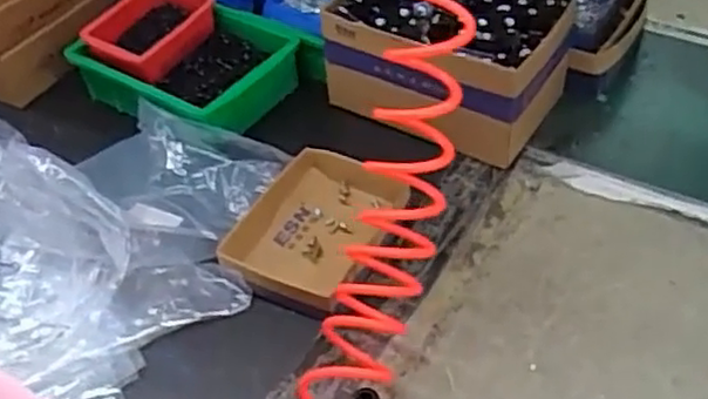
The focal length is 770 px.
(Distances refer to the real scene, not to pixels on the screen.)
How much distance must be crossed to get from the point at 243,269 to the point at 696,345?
0.437m

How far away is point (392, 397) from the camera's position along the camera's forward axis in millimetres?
701

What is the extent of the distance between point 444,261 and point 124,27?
0.515 meters

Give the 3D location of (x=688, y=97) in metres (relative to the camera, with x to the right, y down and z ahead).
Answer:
(0.422, -0.128, 0.928)

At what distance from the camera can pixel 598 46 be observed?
0.917 m

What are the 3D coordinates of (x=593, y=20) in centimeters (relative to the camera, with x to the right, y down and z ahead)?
(30.3, -22.6, 93.8)

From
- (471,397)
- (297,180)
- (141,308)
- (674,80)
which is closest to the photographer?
(471,397)

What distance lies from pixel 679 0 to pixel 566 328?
22.91 inches

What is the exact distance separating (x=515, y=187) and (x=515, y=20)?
0.607ft

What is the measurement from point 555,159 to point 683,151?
15.0cm

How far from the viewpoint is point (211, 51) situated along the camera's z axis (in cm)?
100.4

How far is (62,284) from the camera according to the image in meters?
0.802

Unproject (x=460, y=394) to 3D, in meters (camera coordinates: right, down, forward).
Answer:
(0.097, 0.175, 0.698)

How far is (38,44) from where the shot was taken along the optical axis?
992 millimetres

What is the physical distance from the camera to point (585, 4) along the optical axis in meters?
0.961

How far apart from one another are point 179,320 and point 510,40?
1.446ft

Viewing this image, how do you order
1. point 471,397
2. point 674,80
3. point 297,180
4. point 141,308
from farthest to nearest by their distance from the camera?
point 674,80 → point 297,180 → point 141,308 → point 471,397

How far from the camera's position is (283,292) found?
0.756m

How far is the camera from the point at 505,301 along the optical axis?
0.755 m

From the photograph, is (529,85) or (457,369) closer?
(457,369)

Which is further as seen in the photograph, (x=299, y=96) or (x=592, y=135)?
(x=299, y=96)

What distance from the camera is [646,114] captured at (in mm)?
909
